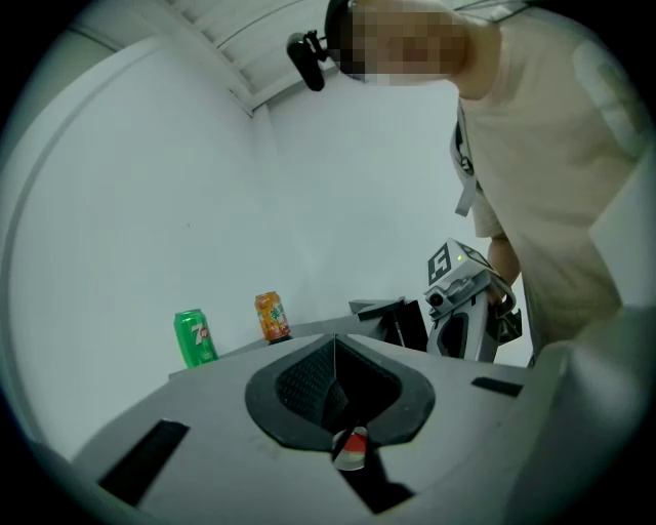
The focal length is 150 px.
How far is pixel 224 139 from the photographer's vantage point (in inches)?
23.71

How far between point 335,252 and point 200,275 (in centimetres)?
53.7

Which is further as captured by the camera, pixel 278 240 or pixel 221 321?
pixel 278 240

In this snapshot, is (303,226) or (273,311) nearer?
(273,311)

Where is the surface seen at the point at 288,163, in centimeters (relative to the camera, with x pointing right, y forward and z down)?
(-25.5, 81.2, -57.9)

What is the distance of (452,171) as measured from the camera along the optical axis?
604mm

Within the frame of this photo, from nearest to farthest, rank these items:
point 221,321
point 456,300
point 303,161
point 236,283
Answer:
point 456,300 < point 221,321 < point 236,283 < point 303,161

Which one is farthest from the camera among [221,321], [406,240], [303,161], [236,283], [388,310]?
[303,161]

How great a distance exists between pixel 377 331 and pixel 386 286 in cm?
43.3

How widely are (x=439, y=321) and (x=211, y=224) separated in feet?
2.192

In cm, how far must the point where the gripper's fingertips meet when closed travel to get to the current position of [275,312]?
27.3

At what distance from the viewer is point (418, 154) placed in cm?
65.0

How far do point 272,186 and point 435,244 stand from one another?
0.900m

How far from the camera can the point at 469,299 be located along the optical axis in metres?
0.147

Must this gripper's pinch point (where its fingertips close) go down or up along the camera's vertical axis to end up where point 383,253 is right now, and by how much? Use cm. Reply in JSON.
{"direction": "up", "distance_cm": 8.6}

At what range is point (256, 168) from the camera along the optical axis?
826mm

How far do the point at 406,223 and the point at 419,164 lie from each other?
1.092 feet

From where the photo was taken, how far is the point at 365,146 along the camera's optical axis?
28.22 inches

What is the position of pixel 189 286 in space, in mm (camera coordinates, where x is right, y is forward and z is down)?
(-387, 331, 69)

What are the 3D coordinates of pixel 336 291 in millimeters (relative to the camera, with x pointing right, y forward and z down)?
(24, 706, 142)

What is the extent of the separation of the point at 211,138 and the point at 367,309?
974mm

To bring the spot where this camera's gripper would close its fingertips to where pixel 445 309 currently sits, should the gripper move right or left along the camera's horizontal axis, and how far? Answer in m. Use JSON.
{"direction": "right", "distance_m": 0.144}

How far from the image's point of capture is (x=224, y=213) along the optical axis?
52.5 cm

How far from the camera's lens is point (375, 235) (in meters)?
0.683

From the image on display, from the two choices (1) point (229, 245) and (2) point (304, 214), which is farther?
(2) point (304, 214)

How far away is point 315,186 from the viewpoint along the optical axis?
2.503ft

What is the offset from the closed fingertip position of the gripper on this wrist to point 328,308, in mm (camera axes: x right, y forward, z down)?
(-22, 597, 167)
